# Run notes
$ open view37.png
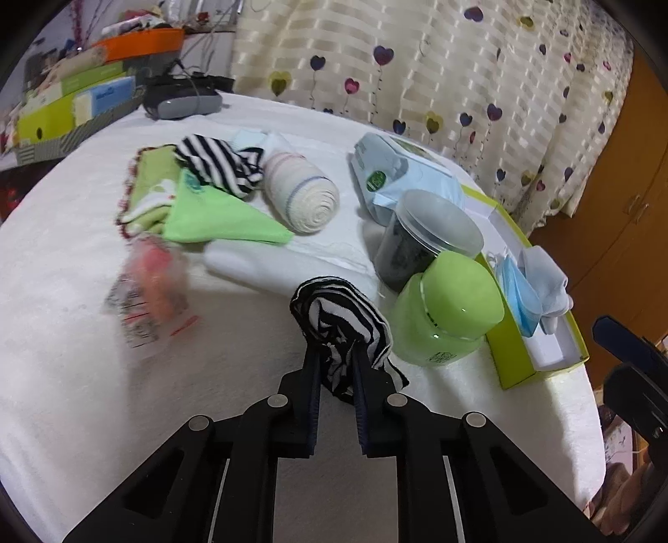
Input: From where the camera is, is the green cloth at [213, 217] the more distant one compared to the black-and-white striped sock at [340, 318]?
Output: yes
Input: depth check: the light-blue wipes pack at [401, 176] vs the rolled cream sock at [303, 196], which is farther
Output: the light-blue wipes pack
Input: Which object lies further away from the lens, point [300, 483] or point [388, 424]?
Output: point [300, 483]
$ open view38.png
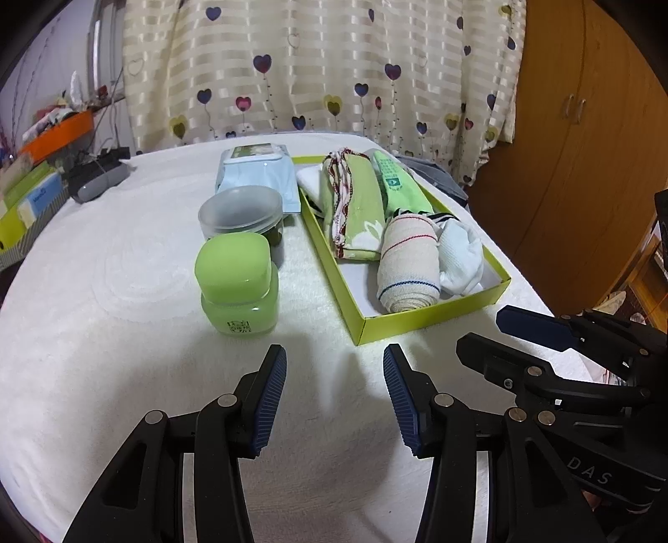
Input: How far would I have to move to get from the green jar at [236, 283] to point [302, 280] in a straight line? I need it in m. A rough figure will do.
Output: about 0.09 m
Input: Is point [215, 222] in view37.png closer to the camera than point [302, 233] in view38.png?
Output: yes
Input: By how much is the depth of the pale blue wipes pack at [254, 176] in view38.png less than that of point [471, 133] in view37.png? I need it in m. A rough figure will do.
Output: 0.43 m
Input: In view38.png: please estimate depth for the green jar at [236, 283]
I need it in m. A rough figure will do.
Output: about 0.14 m
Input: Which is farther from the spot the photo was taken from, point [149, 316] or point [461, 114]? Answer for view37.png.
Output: point [461, 114]
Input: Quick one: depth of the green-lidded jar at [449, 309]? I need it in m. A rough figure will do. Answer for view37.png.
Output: about 0.12 m
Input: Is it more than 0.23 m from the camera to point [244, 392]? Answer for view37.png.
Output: no
